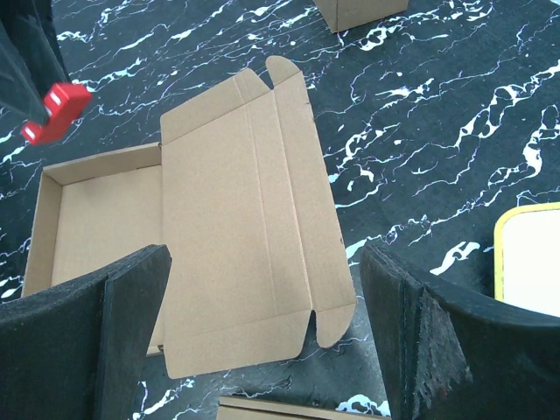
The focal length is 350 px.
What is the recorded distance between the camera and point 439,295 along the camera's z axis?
0.286ft

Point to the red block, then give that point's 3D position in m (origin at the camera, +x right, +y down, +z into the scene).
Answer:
[54, 112], at (-0.178, -0.079, 0.268)

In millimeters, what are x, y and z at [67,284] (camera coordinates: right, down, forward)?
(-60, 20, 96)

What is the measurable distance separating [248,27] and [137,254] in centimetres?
41.2

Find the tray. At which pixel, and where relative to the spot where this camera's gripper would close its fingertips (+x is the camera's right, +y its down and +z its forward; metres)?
(534, 258), offset (0.188, 0.015, 0.093)

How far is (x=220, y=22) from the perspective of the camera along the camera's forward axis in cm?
45.9

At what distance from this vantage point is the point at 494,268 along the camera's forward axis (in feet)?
0.85

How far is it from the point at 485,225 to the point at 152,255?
282 millimetres

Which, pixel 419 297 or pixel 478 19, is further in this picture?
pixel 478 19

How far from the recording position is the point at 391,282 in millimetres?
112

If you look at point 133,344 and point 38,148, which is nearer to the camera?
point 133,344

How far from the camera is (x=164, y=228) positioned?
1.005 feet

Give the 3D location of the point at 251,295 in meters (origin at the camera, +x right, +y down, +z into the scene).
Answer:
(-0.021, 0.059, 0.246)

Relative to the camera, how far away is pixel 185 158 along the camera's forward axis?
32.5 centimetres

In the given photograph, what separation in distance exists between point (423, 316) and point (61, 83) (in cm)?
30.3

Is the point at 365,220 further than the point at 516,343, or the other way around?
the point at 365,220

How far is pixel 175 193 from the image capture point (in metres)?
0.32

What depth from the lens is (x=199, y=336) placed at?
9.94 inches

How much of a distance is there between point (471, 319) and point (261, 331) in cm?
18.1
